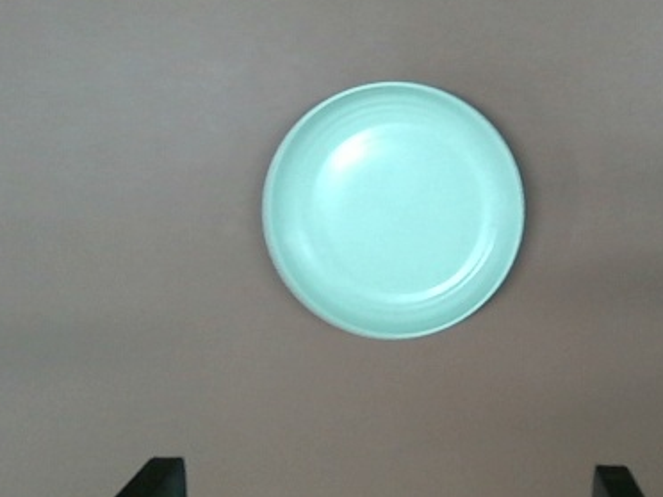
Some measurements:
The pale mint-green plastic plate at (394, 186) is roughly 20 cm across.
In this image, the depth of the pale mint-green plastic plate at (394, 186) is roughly 56 cm.
